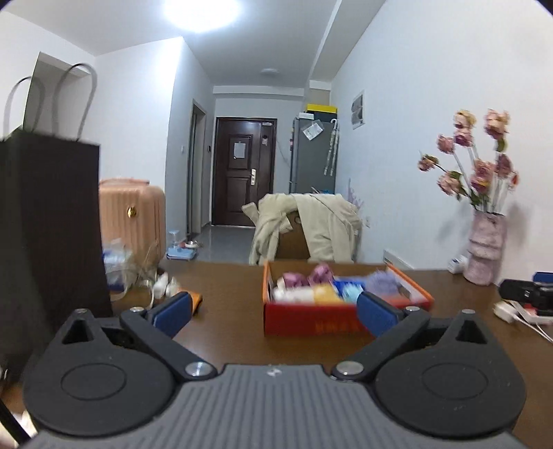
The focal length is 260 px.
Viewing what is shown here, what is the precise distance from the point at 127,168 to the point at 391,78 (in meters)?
2.844

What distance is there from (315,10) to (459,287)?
2629mm

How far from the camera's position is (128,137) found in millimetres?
2543

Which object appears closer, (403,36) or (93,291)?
(93,291)

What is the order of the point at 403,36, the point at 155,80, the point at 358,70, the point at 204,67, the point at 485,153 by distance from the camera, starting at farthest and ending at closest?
1. the point at 204,67
2. the point at 155,80
3. the point at 358,70
4. the point at 403,36
5. the point at 485,153

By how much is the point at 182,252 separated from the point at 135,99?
1.956 meters

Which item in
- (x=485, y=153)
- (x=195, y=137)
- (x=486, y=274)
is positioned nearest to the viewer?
(x=486, y=274)

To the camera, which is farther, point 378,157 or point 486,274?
point 378,157

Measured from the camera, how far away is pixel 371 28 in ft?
5.500

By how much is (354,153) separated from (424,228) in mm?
1452

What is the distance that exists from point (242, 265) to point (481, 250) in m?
0.781

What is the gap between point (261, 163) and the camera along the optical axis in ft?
15.896

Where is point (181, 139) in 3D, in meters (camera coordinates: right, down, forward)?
(-1.236, -1.195, 3.065)

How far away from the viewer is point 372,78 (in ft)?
6.014

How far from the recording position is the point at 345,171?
278.4cm

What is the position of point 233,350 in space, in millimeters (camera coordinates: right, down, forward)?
(-70, 195, 384)

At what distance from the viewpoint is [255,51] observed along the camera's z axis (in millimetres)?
2848

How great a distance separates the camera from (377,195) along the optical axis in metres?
1.858

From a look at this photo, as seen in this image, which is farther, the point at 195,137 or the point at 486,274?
the point at 195,137

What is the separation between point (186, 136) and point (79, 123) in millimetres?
1593

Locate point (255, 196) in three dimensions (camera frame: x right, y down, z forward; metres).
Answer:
(-0.391, -0.663, 4.936)

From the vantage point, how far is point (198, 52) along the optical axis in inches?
110.61

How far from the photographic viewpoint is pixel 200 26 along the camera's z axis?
2.141 m
